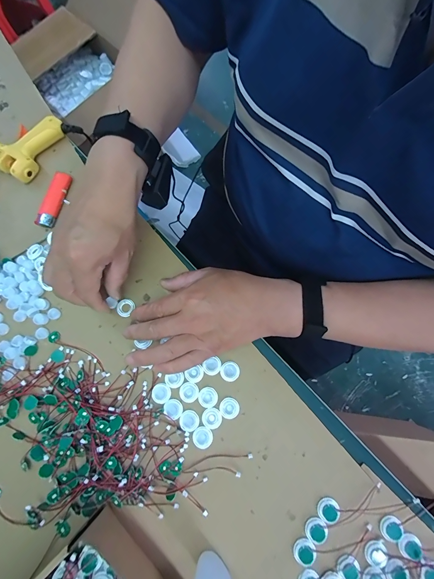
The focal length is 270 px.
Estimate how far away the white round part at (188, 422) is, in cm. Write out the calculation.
Edges: (189, 409), (189, 432)
Real size ≈ 2.7 cm
Size in pixels = 432 − 409 = 23 px
Depth = focal length × real size ÷ size in pixels = 270 × 2.7 ÷ 23 = 31.7 cm
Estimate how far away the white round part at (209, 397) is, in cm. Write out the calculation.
Edges: (207, 387), (207, 408)
Real size ≈ 2.5 cm
Size in pixels = 408 − 387 = 21 px
Depth = focal length × real size ÷ size in pixels = 270 × 2.5 ÷ 21 = 32.1 cm
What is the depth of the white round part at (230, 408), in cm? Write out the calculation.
Edges: (229, 397), (229, 419)
Real size ≈ 2.7 cm
Size in pixels = 419 − 397 = 22 px
Depth = focal length × real size ÷ size in pixels = 270 × 2.7 ÷ 22 = 33.1 cm
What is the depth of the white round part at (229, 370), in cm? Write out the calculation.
Edges: (229, 361), (229, 382)
Real size ≈ 2.6 cm
Size in pixels = 382 − 361 = 21 px
Depth = focal length × real size ÷ size in pixels = 270 × 2.6 ÷ 21 = 33.4 cm
